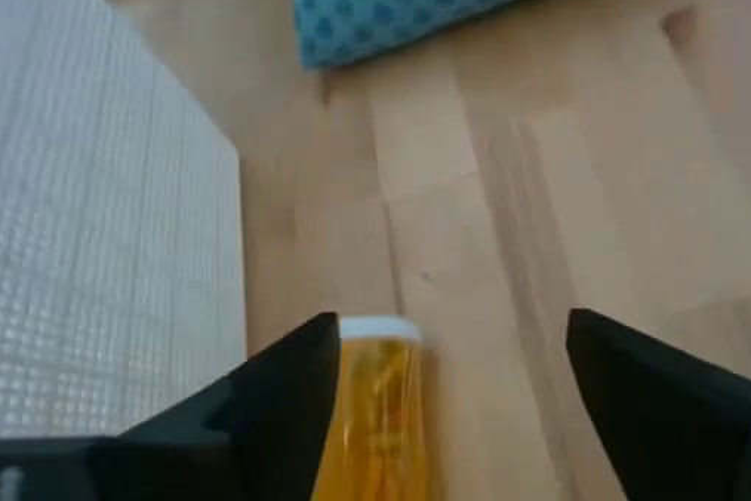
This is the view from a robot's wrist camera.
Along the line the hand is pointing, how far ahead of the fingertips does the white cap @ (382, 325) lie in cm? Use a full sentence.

The along-axis distance from the fingertips to the white cap @ (382, 325) works out to 5.9 centimeters.

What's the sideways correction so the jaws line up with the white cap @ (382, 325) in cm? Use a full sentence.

To be in line with the white cap @ (382, 325), the fingertips should slide 1.9 centimeters left.

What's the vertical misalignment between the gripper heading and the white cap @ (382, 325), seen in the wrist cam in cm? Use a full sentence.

The up/down offset of the white cap @ (382, 325) from the tool axis, in the tool frame, is 3.4 centimeters down.

